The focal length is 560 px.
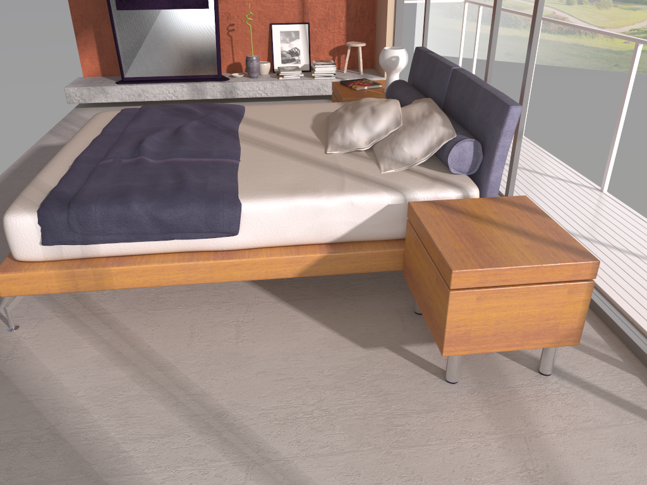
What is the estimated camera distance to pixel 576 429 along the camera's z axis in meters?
2.07

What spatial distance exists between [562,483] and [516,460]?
16 centimetres

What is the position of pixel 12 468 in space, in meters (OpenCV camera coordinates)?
(-1.07, 0.78, 1.93)

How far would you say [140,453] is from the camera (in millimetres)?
1992

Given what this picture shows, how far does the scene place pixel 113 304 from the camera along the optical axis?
283 cm

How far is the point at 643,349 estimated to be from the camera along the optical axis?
2.39 m

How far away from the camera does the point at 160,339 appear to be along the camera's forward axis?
2574 millimetres

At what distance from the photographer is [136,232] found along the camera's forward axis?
2521 millimetres

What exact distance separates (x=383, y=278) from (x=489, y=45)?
6.08 feet

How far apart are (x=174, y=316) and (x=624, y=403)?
6.56ft

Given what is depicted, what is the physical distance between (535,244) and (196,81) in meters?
5.03

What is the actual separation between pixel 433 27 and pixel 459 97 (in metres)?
21.6

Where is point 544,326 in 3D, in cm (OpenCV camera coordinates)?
(85, 32, 216)

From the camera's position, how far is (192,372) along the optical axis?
2371 mm

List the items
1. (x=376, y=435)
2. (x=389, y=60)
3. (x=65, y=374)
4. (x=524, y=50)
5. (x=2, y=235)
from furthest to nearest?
(x=524, y=50), (x=389, y=60), (x=2, y=235), (x=65, y=374), (x=376, y=435)

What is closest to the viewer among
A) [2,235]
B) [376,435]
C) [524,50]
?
[376,435]

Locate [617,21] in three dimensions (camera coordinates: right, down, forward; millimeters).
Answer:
(10145, -7638, 19326)

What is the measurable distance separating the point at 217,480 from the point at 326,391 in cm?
56

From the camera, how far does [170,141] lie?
325cm

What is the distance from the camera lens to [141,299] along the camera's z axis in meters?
2.87

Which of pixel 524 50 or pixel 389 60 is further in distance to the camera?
pixel 524 50

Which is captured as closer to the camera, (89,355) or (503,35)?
(89,355)

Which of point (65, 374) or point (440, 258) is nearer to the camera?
point (440, 258)
